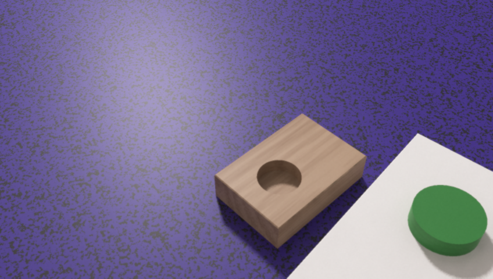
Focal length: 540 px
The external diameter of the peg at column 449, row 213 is 3.2 cm.
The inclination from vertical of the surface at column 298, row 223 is 0 deg.
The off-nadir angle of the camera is 44 deg.
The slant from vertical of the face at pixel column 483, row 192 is 90 deg.
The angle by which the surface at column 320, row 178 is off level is 0 deg.
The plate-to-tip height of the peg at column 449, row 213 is 1.0 cm.
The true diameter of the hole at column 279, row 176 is 2.2 cm.
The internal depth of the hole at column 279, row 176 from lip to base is 0.8 cm.
